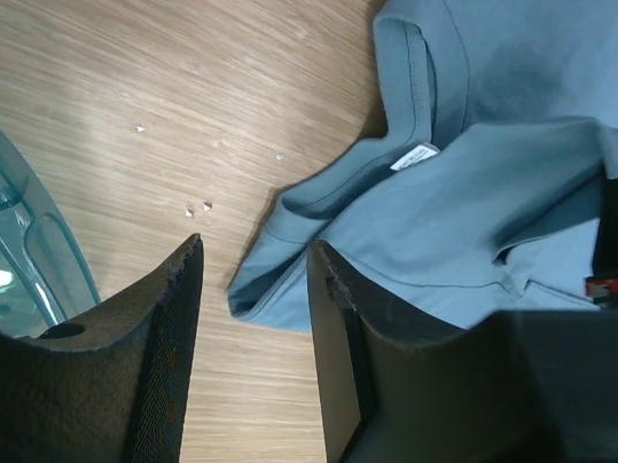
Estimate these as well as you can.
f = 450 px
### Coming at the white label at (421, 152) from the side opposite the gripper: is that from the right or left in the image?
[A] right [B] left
[A] right

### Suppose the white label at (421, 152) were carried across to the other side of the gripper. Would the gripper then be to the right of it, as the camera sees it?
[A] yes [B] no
[A] yes

